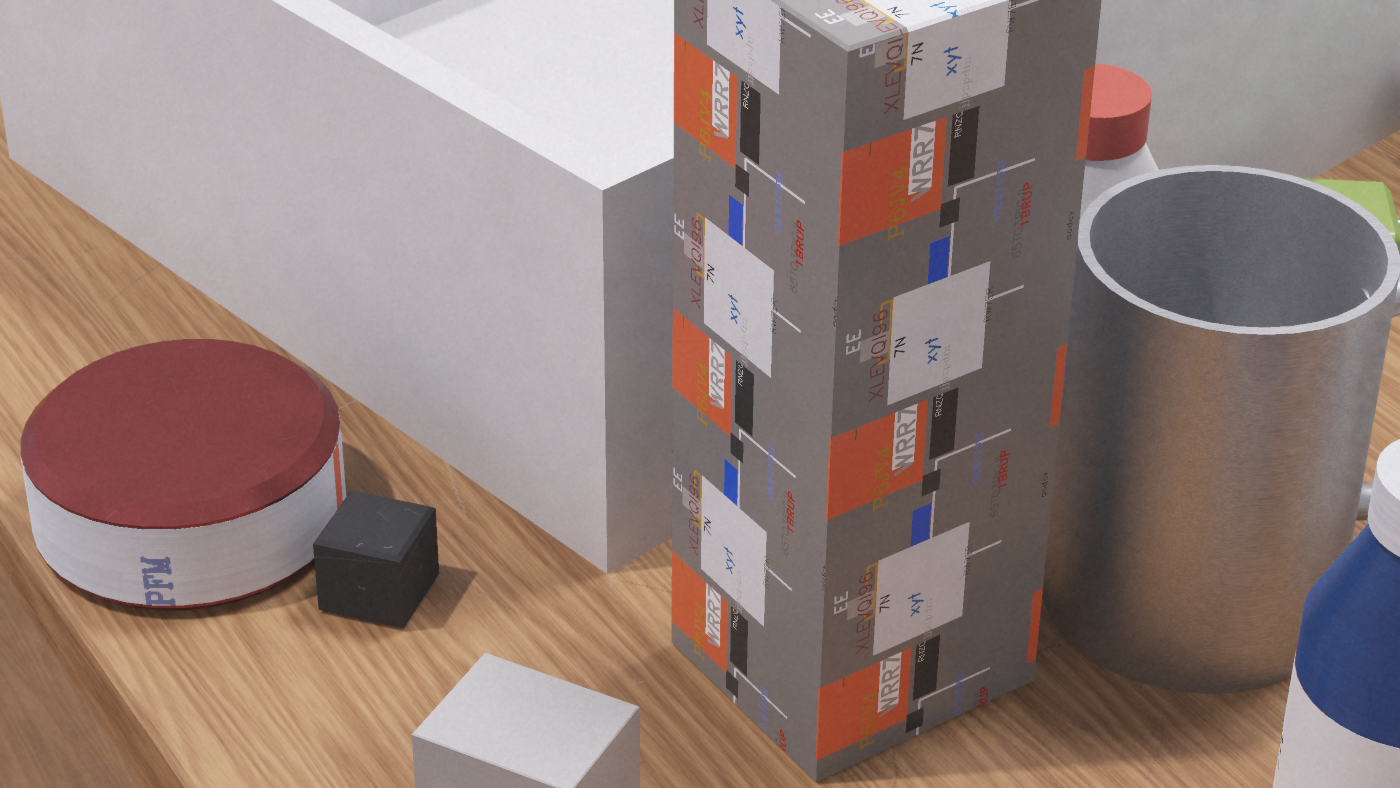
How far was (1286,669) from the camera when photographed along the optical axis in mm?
728

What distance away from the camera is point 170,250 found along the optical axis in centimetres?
88.1

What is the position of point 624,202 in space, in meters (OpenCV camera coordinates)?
(-0.019, -0.047, 0.703)

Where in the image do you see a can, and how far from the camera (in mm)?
(183, 473), 740 mm

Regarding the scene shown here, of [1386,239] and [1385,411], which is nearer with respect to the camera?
[1386,239]

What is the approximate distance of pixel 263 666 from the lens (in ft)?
2.398

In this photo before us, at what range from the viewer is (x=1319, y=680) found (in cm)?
59.9

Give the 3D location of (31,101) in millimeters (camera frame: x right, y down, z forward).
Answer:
(-215, -94, 913)

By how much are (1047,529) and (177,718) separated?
0.732 ft

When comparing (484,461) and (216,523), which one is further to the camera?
(484,461)

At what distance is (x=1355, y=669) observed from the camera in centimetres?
58.9

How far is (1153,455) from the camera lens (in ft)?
2.263

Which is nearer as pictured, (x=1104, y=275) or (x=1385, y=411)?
(x=1104, y=275)

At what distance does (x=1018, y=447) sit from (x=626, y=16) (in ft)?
1.281

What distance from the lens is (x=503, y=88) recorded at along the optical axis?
0.978 m

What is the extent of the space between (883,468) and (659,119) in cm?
33.3

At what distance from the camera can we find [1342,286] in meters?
0.721

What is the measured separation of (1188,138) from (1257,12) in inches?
1.72
